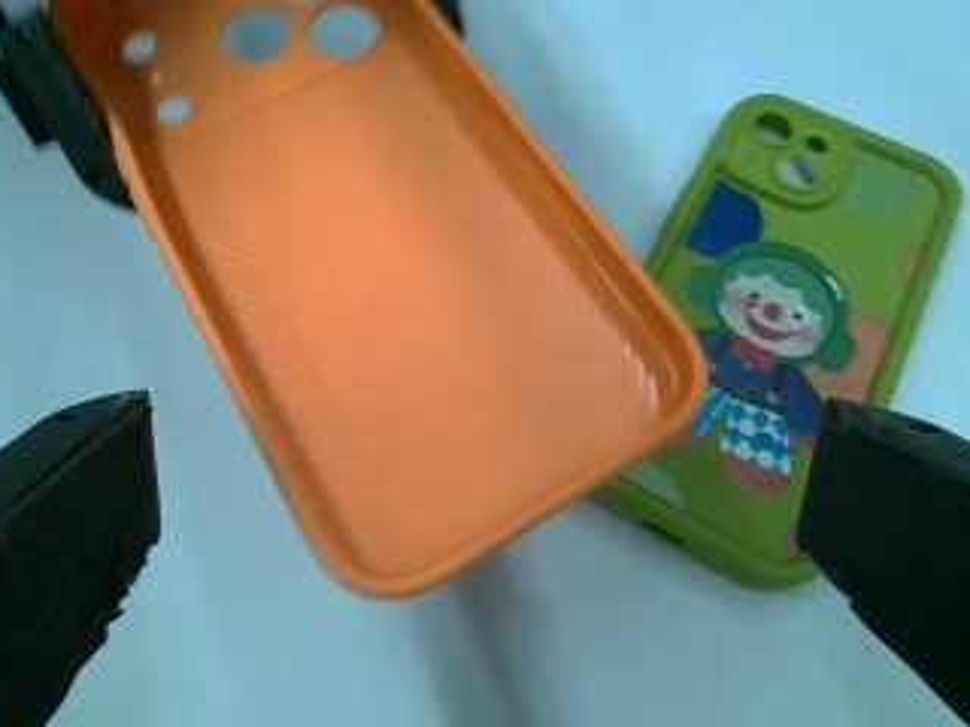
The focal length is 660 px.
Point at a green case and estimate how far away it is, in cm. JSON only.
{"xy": [792, 265], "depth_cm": 19.3}
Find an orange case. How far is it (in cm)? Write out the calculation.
Position in the image: (450, 340)
Opposite edges: (199, 315), (537, 142)
Span in pixels = sqrt((537 - 199)**2 + (315 - 142)**2) = 380 px
True span ~ 7.5 cm
Depth = focal length * true span / span in pixels = 660 * 7.5 / 380 = 13.0 cm
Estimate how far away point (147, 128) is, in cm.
14.5
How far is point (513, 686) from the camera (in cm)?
16.0
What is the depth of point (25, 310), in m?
0.201
